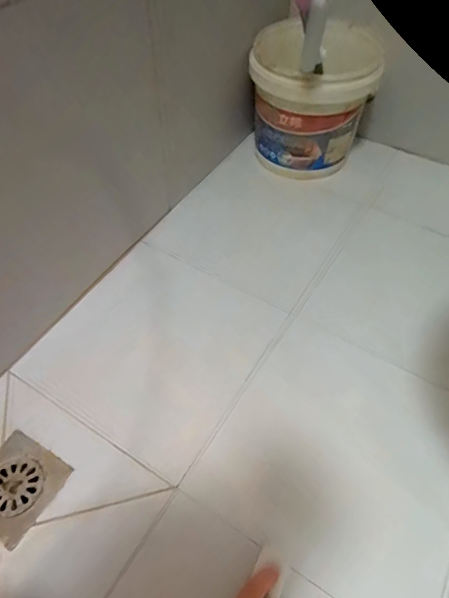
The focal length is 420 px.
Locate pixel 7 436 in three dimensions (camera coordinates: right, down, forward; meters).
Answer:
(-0.283, 0.179, 0.545)

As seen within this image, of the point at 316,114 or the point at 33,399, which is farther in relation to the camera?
the point at 316,114

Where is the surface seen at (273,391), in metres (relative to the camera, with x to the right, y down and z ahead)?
(0.068, 0.127, 0.576)

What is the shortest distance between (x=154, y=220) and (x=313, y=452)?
469 mm

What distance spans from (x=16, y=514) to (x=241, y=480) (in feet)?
0.88

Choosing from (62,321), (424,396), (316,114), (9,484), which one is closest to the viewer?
(9,484)

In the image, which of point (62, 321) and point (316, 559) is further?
point (62, 321)

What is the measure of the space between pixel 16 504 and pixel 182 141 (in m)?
0.60

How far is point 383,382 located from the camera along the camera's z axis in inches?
23.04

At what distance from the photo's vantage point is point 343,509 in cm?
49.9

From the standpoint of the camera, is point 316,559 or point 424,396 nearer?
point 316,559

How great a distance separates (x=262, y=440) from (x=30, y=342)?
36.2 centimetres

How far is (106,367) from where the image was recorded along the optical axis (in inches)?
24.00

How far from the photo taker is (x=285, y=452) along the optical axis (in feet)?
1.76

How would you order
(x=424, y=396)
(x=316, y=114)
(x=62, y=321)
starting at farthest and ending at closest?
(x=316, y=114)
(x=62, y=321)
(x=424, y=396)

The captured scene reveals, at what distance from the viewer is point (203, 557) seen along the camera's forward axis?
47.0 cm

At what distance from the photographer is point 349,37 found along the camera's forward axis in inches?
30.02

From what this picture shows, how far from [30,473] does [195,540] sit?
21.9 cm

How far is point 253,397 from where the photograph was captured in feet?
1.86

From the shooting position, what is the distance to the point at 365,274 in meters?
0.69

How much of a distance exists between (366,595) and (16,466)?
0.43 m

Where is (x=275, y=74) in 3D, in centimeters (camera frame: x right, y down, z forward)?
(8.1, -36.1, 67.2)

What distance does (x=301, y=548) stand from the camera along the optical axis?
18.75 inches
